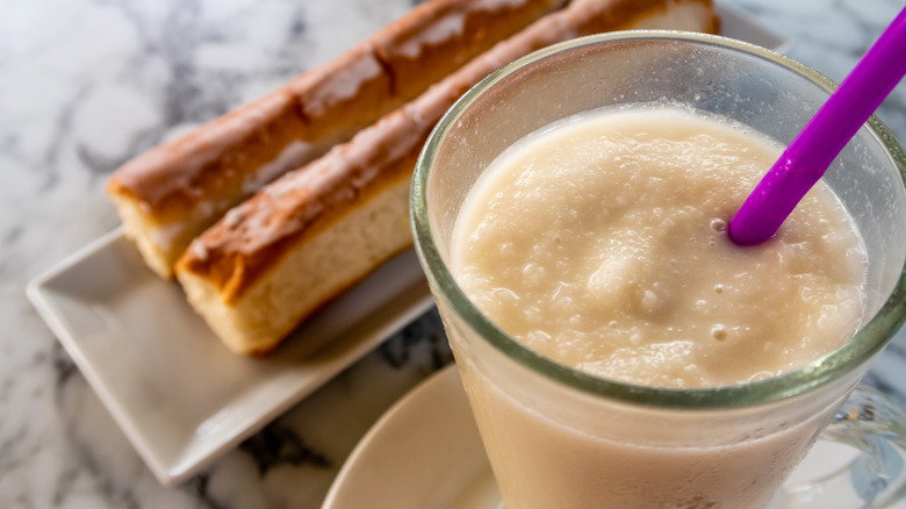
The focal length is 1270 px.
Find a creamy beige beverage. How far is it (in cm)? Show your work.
Pixel: (647, 303)
Endpoints: (630, 112), (668, 506)
Span in the image = √((668 − 630)² + (506 − 112)²) = 396 px
Actual span ≈ 7.8 cm
Distance from the camera = focal length × actual span / span in the image = 1270 × 7.8 / 396 = 25.0 cm
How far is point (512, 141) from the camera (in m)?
0.279
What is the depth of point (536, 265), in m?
0.250
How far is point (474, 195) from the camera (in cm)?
26.9
